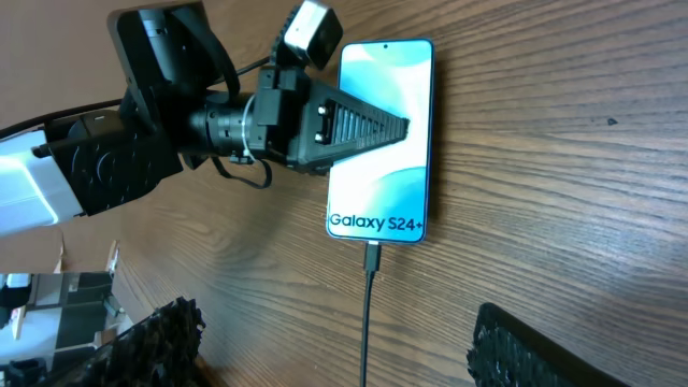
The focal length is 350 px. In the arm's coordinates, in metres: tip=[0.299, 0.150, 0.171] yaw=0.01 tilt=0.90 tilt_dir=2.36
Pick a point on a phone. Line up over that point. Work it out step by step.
Phone: at (381, 177)
Where the gripper would land: (524, 278)
Gap right in the image ≈ -0.081 m
Gap up in the image ≈ 0.072 m
Image right, in the arm's axes = (cos(yaw), sin(yaw)) = (cos(0.01), sin(0.01)) = (1.000, 0.010)
Image up, in the arm's axes = (-sin(yaw), cos(yaw)) = (-0.010, 1.000)
Move = gap right × image right + gap up × image up = -0.081 × (1.000, 0.010) + 0.072 × (-0.010, 1.000) = (-0.082, 0.071) m
Target = tip + move = (0.299, 0.150) + (-0.082, 0.071) = (0.217, 0.221) m
Length of the move = √((-0.082)² + 0.071²) = 0.108 m
Lined up already (within 0.02 m)? 0.108 ≥ 0.02, so no
